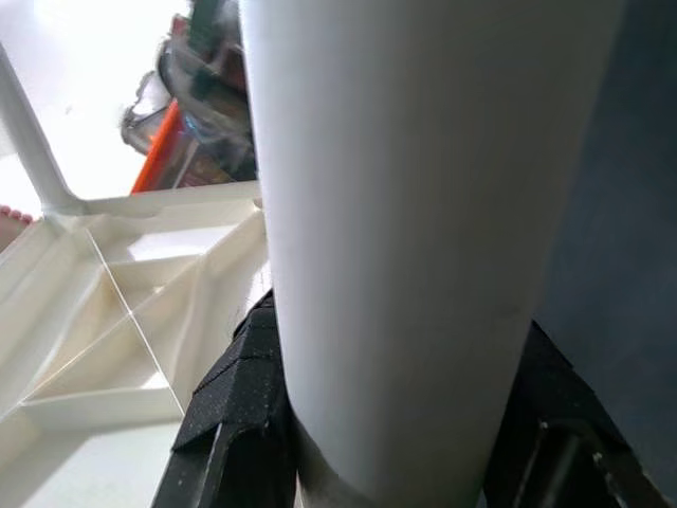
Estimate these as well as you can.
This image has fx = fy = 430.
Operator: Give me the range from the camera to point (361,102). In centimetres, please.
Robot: roughly 4.4 centimetres
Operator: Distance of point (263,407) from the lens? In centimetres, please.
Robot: roughly 5.8 centimetres
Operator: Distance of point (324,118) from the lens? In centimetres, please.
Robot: roughly 4.7 centimetres
